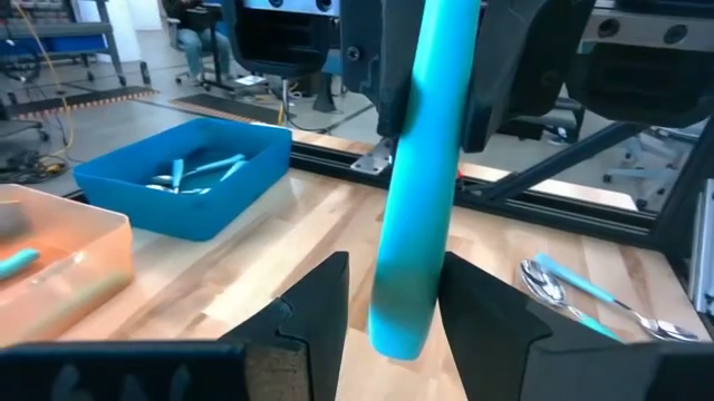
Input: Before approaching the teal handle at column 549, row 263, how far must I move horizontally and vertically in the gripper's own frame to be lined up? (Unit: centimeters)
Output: It's 21.0 centimeters to the right and 15.3 centimeters down.
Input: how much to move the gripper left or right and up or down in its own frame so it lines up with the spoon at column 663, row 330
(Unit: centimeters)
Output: Aligning the claw with the spoon at column 663, row 330 in the tool frame takes 27.8 centimeters to the right and 17.4 centimeters down.
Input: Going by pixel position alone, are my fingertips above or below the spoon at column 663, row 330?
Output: In the photo, the fingertips are above the spoon at column 663, row 330.
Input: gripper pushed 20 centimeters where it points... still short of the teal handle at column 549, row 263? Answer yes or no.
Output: Yes
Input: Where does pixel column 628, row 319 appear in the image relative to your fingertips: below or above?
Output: Pixel column 628, row 319 appears below the fingertips in the image.
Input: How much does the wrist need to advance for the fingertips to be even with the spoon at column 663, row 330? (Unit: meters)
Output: 0.183 meters or so.
